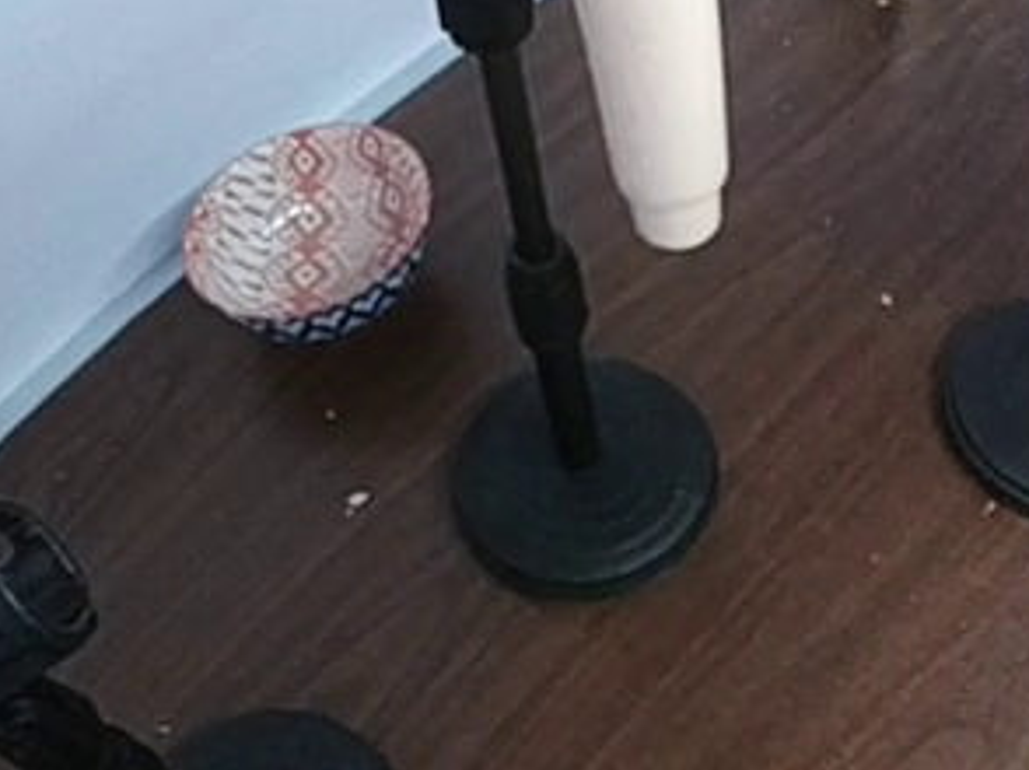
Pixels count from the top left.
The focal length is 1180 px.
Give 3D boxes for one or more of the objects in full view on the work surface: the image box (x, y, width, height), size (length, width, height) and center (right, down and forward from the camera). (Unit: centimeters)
patterned bowl: [182, 122, 248, 221]; [12.1, 11.2, 5.5]; [-9.6, -5.9, 55.1] cm

